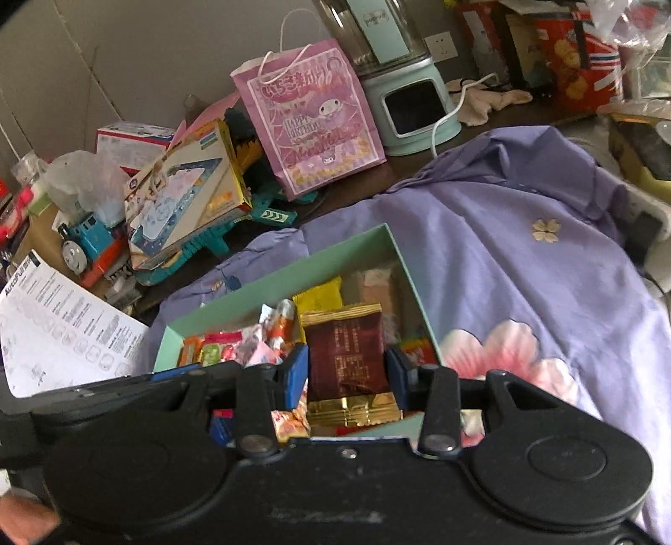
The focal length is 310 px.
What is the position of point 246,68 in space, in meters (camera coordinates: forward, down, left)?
(0.388, -0.323, 0.158)

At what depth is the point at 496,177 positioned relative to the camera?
42.6cm

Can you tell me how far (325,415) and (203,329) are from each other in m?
0.389

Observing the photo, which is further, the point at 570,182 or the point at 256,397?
the point at 570,182

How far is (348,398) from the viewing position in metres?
0.131

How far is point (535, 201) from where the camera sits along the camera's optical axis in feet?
1.154

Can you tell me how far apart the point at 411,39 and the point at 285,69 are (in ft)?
0.783

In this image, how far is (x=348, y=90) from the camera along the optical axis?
48.1 cm

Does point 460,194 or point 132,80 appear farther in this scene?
point 132,80

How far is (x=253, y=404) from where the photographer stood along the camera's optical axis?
2.72 inches

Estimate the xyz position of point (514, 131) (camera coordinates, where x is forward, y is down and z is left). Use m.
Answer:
(0.385, -0.219, -0.253)

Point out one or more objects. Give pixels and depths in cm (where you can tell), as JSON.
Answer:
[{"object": "purple flowered cloth", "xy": [524, 259], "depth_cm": 31.5}, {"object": "blue toy train", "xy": [84, 242], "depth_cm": 57.6}, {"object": "toy box", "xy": [185, 188], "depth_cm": 56.6}, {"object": "mint-green appliance", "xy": [415, 105], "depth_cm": 51.0}, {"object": "printed paper sheet", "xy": [58, 318]}, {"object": "dark brown snack packet", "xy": [346, 356], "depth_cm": 14.2}]

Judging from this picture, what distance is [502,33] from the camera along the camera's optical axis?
1.670 feet

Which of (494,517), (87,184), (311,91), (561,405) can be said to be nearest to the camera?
(494,517)

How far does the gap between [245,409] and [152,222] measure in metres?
0.662

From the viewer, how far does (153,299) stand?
2.177 feet

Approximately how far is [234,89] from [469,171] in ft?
2.289

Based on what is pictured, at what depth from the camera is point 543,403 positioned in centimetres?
6.7
